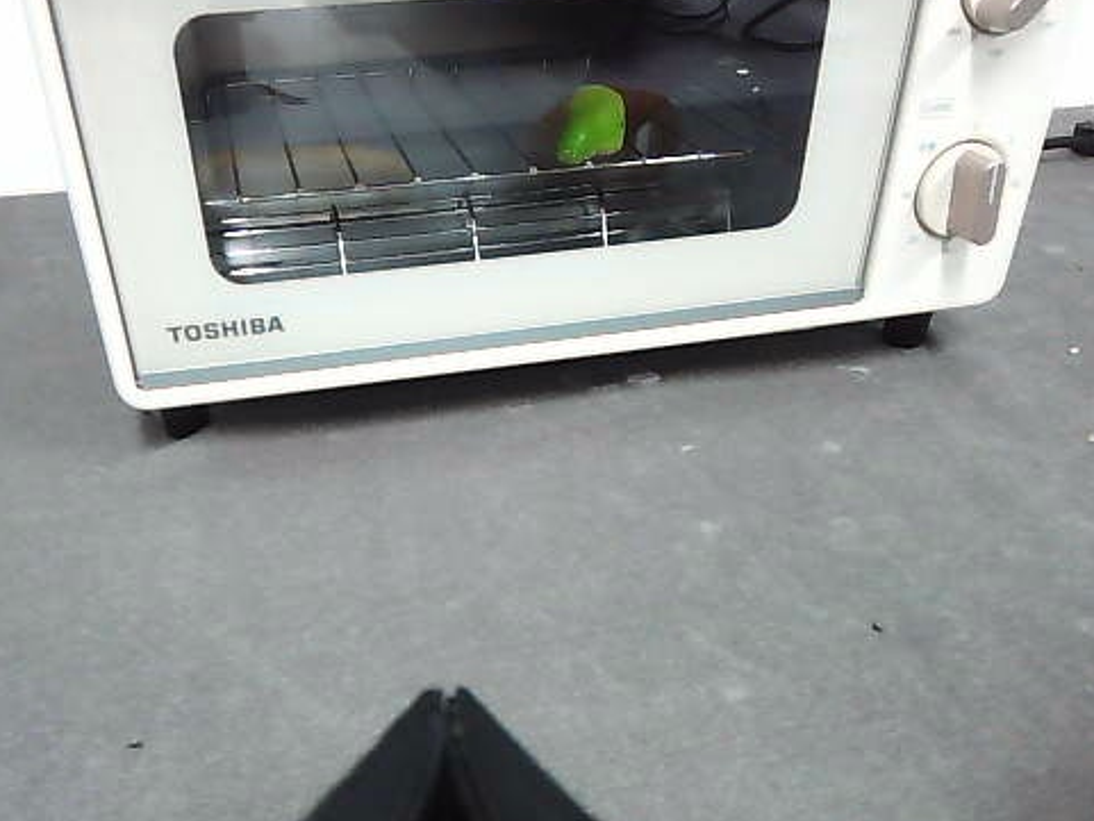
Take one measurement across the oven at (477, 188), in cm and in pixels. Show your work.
Real size ≈ 35.4 cm
Edge pixels: (69, 188), (1029, 188)
Size in pixels = 1029 − 69 = 960 px
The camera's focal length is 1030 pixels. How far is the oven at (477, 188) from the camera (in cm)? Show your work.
Distance = focal length × real size ÷ size in pixels = 1030 × 35.4 ÷ 960 = 38.0 cm
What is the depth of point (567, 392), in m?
0.44
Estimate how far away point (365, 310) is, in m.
0.39
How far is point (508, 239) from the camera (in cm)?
38.3
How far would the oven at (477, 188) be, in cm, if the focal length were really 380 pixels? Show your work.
Distance = focal length × real size ÷ size in pixels = 380 × 35.4 ÷ 960 = 14.0 cm
